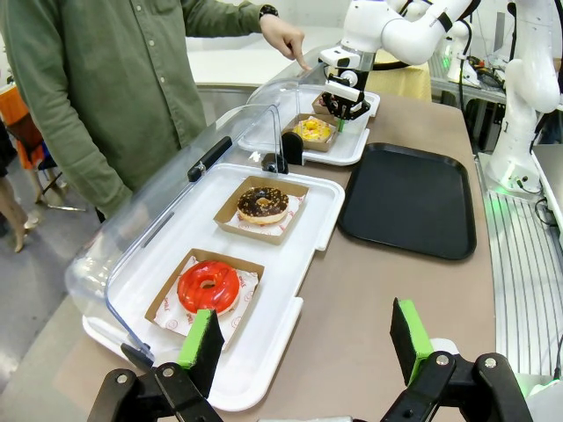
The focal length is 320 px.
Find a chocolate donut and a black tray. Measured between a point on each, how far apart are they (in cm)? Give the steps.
Chocolate donut: pixel (262, 206), depth ~ 57.3 cm
Black tray: pixel (407, 201), depth ~ 60.9 cm
Gap across the image ~ 28.8 cm
Depth gap = 60.9 - 57.3 = 3.6 cm
Straight-line distance = sqrt(gap across the image**2 + depth gap**2) = sqrt(28.8**2 + 3.6**2) = 29.0 cm
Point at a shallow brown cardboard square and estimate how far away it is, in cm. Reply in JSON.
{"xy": [292, 189], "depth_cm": 62.1}
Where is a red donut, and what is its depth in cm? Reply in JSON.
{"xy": [209, 286], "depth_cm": 45.0}
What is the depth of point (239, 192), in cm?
61.6
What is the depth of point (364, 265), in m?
0.50
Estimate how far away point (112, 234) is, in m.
0.34
